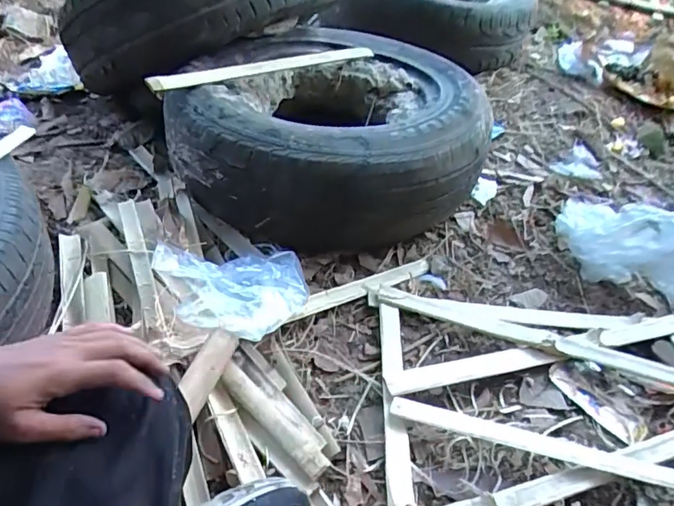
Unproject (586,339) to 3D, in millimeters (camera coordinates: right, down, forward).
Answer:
(361, 127, 780)

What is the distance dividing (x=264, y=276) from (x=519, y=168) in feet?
2.25

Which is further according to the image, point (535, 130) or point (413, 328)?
point (535, 130)

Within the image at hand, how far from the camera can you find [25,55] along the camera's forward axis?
4.230ft

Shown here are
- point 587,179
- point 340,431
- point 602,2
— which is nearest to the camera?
point 340,431

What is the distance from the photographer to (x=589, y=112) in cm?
139.3

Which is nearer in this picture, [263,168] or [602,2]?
[263,168]

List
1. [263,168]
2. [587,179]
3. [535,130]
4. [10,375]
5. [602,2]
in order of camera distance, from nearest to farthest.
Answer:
[10,375] → [263,168] → [587,179] → [535,130] → [602,2]

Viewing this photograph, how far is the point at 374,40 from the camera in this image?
3.739 ft

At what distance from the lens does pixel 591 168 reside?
1.17 metres

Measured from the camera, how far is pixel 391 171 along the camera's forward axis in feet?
2.46

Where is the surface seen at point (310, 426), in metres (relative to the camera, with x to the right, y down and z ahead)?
(-0.031, 0.205, 0.608)

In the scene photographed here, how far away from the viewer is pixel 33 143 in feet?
3.32

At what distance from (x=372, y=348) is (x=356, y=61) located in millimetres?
615

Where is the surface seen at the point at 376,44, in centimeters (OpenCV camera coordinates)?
(8.5, -45.3, 112.8)

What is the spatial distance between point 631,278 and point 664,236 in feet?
0.33

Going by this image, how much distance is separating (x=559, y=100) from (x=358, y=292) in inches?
37.65

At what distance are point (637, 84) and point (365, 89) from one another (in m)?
0.93

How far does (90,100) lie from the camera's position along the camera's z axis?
45.95 inches

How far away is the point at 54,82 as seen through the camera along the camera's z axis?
119.3cm

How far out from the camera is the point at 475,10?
4.500ft

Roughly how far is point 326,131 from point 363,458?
442 mm

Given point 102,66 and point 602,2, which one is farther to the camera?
point 602,2
